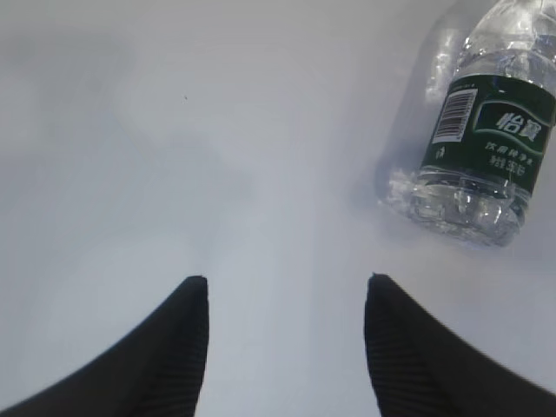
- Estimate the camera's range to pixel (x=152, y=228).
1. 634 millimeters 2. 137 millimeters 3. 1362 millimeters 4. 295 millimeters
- 4
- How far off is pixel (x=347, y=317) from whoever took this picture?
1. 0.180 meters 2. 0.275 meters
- 2
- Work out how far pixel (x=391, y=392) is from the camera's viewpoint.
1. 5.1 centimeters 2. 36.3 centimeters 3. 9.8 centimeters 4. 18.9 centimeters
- 3
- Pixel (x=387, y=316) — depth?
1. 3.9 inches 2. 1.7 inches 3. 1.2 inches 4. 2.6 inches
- 1
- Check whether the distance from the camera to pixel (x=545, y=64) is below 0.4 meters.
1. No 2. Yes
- 2
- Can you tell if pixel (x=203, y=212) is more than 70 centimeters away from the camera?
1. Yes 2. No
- 2
